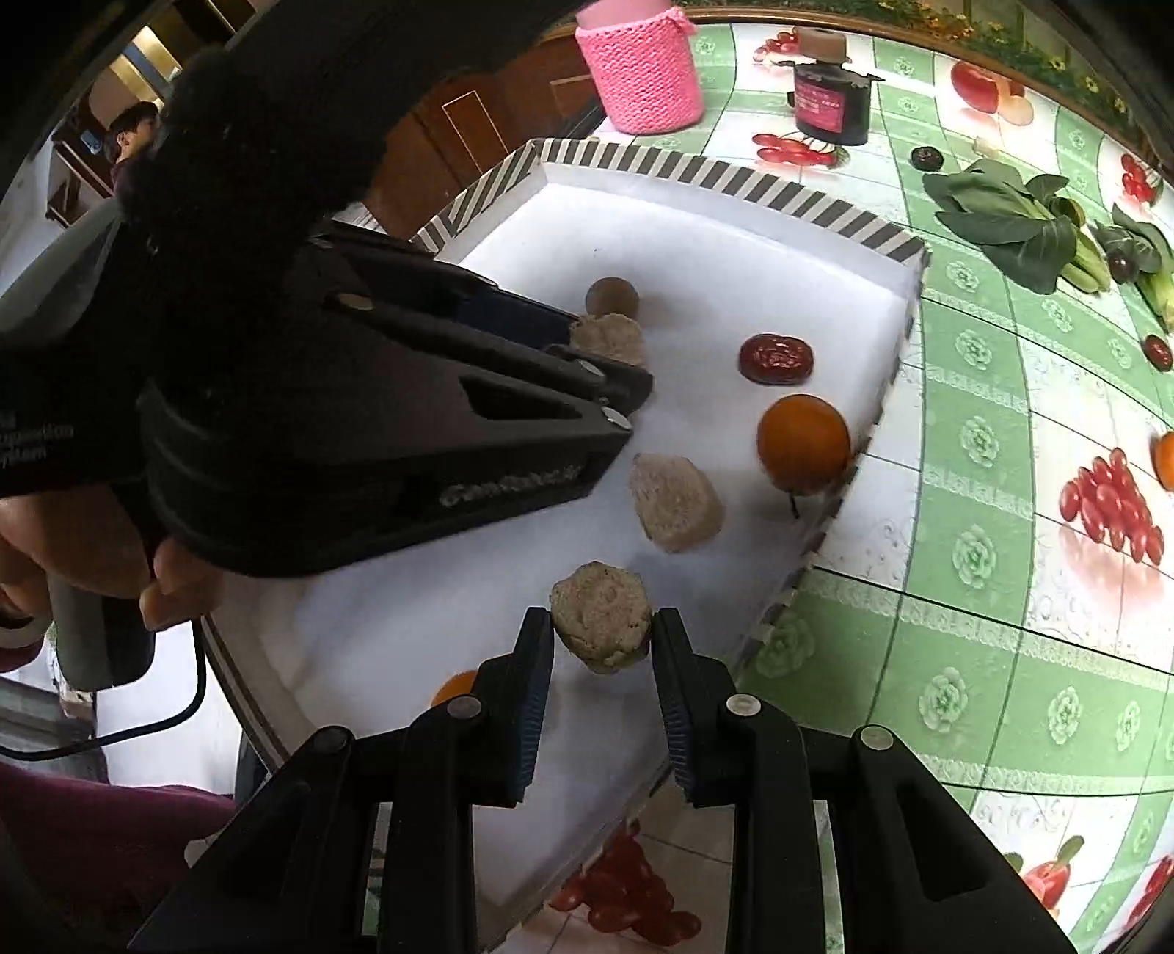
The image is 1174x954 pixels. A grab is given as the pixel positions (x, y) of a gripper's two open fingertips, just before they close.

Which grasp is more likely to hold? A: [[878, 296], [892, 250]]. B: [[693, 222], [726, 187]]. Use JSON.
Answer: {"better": "B", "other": "off_balance"}

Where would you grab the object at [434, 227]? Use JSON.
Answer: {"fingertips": [[853, 349], [928, 379]]}

